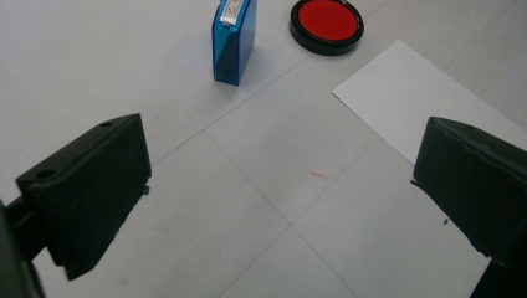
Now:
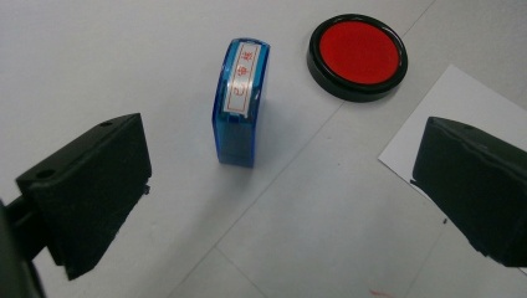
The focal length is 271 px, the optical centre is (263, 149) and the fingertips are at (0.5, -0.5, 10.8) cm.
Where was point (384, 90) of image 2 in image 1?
[343, 45]
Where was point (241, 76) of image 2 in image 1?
[234, 3]
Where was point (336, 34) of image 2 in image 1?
[311, 6]
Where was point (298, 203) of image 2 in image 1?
[268, 111]
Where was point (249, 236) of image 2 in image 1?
[229, 127]
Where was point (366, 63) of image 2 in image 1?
[331, 26]
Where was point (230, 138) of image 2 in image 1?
[223, 50]
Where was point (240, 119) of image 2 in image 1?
[231, 27]
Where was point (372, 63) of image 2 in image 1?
[336, 27]
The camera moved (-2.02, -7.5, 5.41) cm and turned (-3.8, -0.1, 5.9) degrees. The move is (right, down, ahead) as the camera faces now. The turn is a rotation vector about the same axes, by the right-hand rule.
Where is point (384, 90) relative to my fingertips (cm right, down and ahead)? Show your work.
Same point in image 1: (343, 45)
Lens distortion: small
With the camera's turn undone = (343, 45) rotated by (3.8, 0.1, -5.9) degrees = (333, 16)
Parallax in y = 16 − 90 = -74 px
Pixels from centre = 16 − 149 = -133 px
Depth = (focal length × move down − pixels from centre × move ahead) / parallax = (271 × (-7.5) − (-133) × 5.41) / (-74) = (-2032.5 − (-719.53)) / (-74) = -1312.97 / (-74) = 17.7 cm
Right of the camera = (x − centre x) × depth / focal length = (384 − 263) × 17.7 / 271 = 7.9 cm
Down from the camera = (y − centre y) × depth / focal length = (90 − 149) × 17.7 / 271 = -3.9 cm
Offset = (right, down, depth) − fingertips = (7.9, -3.9, 17.7) − (0.5, -0.5, 10.8) = (7.4, -3.4, 6.9) cm
Between the fingers? no
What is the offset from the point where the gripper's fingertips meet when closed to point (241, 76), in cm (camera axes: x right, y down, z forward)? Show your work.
Same point in image 1: (234, 3)
Lens distortion: small
With the camera's turn undone = (234, 3) rotated by (3.8, 0.1, -5.9) degrees = (217, -17)
Parallax in y = -17 − 76 = -93 px
Pixels from centre = -17 − 149 = -166 px
Depth = (focal length × move down − pixels from centre × move ahead) / parallax = (271 × (-7.5) − (-166) × 5.41) / (-93) = (-2032.5 − (-898.06)) / (-93) = -1134.44 / (-93) = 12.2 cm
Right of the camera = (x − centre x) × depth / focal length = (241 − 263) × 12.2 / 271 = -1.0 cm
Down from the camera = (y − centre y) × depth / focal length = (76 − 149) × 12.2 / 271 = -3.3 cm
Offset = (right, down, depth) − fingertips = (-1.0, -3.3, 12.2) − (0.5, -0.5, 10.8) = (-1.5, -2.8, 1.4) cm
Between the fingers? no
